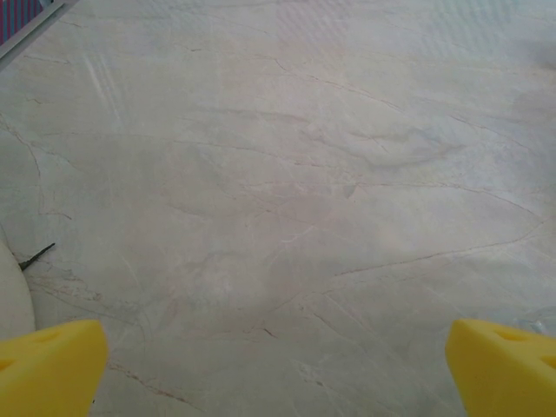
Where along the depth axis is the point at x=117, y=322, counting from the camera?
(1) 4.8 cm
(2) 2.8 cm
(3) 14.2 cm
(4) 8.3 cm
(3) 14.2 cm

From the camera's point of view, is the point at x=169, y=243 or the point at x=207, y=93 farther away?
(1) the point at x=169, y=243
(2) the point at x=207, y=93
(2) the point at x=207, y=93

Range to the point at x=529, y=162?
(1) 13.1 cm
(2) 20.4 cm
(2) 20.4 cm

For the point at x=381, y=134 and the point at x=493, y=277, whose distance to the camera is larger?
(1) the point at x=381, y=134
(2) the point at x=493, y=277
(1) the point at x=381, y=134

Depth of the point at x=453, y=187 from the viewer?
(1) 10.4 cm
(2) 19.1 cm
(2) 19.1 cm

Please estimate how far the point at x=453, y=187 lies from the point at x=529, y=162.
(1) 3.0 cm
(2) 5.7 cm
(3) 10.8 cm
(2) 5.7 cm

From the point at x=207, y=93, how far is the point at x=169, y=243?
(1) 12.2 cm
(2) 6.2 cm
(1) 12.2 cm

